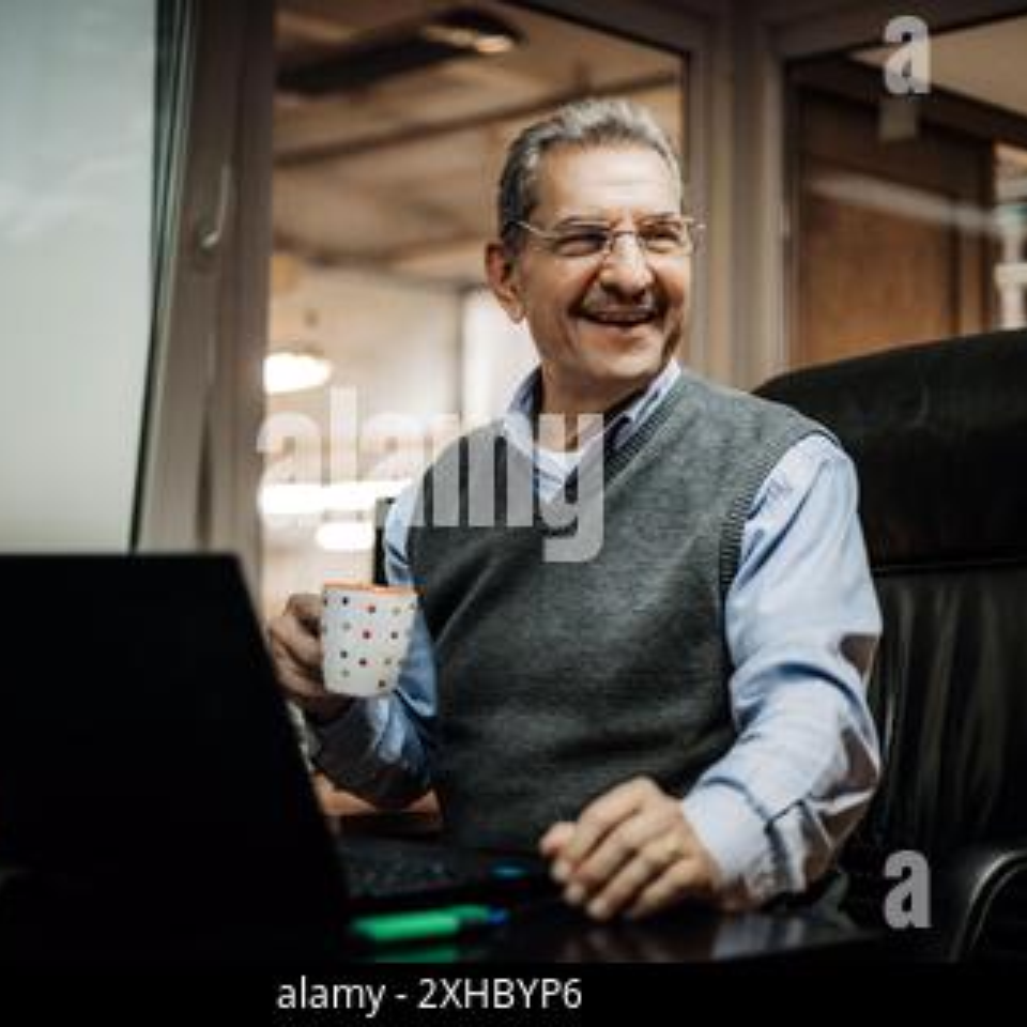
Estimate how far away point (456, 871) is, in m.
0.946
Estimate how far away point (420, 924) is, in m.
0.838
